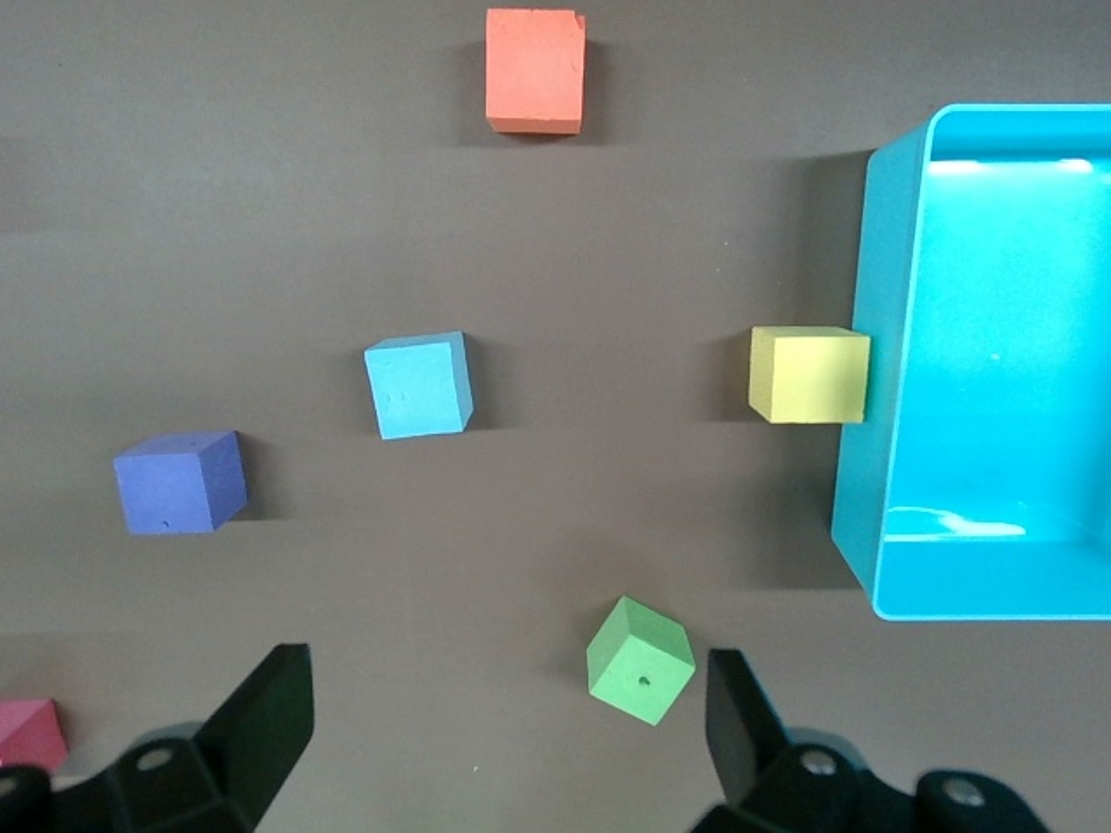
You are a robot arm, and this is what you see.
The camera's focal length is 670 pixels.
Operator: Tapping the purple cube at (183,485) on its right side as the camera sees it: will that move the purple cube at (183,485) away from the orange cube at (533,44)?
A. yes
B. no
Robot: A.
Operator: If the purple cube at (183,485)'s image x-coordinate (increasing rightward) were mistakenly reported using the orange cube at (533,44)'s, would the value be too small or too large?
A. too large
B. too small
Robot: A.
